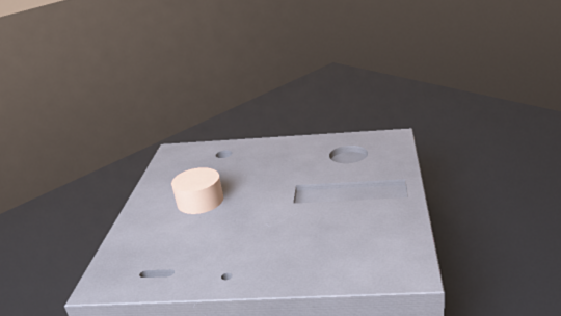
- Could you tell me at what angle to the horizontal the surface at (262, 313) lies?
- 90°
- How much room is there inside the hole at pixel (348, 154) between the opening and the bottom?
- 4 millimeters
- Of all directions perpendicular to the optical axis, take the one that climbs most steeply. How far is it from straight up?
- 27°
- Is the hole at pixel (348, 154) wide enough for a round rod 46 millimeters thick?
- no
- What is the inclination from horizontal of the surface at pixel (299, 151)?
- 0°
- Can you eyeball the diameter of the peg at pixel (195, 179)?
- 25 millimeters
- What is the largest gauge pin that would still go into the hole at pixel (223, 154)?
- 10 millimeters
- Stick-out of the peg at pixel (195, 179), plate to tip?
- 14 millimeters
